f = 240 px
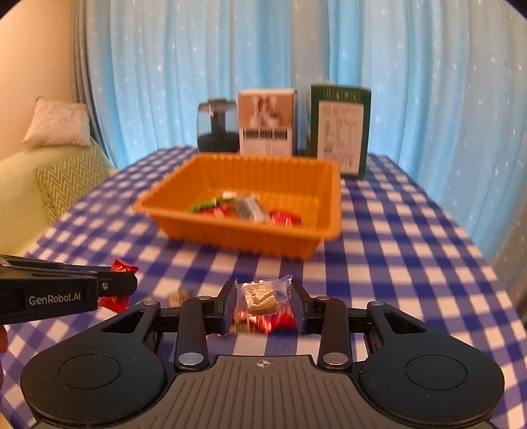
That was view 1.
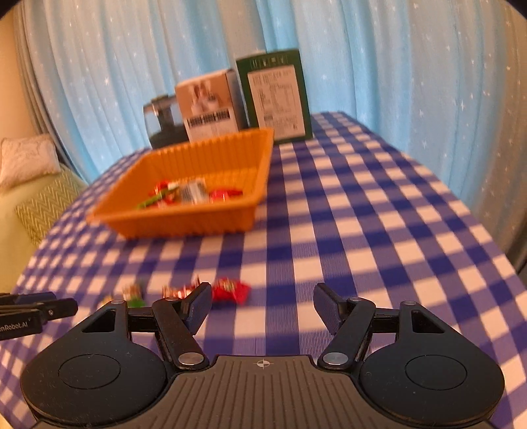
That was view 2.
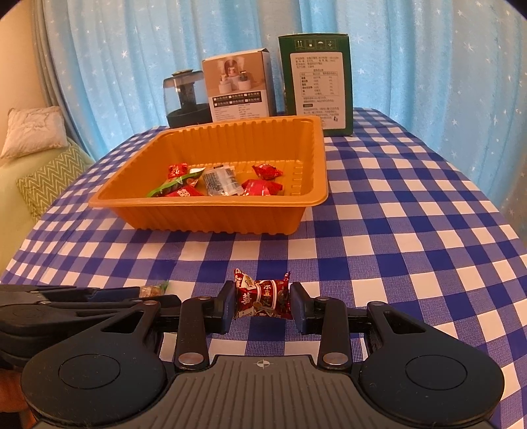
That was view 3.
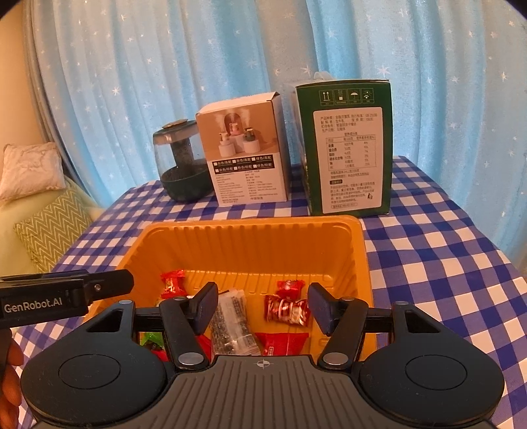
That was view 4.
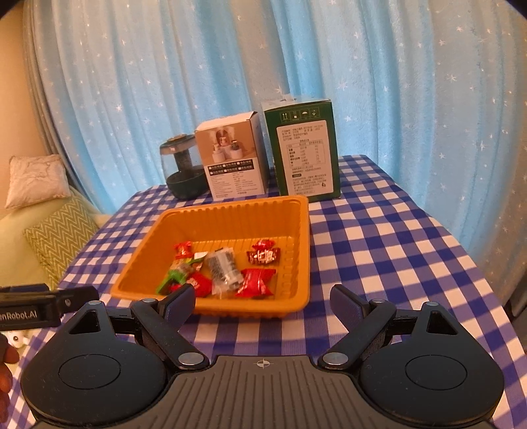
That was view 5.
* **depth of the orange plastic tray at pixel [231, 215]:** 42.1 cm
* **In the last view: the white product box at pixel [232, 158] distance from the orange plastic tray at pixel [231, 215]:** 18.2 cm
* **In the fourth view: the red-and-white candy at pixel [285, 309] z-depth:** 23.3 cm
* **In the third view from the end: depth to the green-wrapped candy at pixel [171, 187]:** 30.4 cm
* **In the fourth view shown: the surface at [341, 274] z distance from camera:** 24.4 cm
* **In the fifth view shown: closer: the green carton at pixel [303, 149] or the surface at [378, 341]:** the surface at [378, 341]
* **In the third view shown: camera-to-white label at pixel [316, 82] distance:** 37.6 cm
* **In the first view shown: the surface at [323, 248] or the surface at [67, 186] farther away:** the surface at [67, 186]
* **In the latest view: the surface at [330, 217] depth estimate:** 44.3 cm
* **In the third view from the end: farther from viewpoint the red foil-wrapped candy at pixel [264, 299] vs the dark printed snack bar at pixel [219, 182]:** the dark printed snack bar
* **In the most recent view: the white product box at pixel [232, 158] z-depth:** 54.2 cm
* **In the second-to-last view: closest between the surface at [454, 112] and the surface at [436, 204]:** the surface at [436, 204]
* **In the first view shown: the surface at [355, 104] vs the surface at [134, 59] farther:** the surface at [134, 59]
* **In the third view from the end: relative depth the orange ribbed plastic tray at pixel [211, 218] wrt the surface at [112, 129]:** -81.0 cm
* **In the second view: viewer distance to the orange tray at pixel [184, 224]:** 30.3 cm
